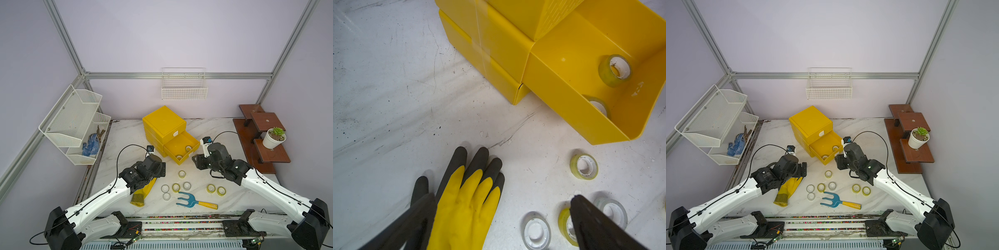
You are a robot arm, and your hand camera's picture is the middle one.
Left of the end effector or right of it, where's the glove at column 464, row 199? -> Left
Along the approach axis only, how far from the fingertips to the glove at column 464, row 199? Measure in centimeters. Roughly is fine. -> 8cm
